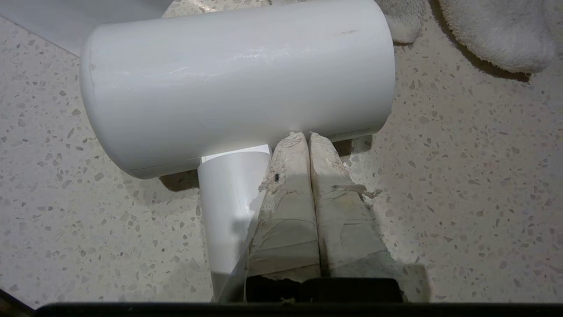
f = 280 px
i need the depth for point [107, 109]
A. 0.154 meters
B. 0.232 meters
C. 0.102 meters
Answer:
C.
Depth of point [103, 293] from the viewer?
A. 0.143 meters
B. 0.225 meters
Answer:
A.
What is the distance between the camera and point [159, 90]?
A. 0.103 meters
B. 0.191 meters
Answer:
A.
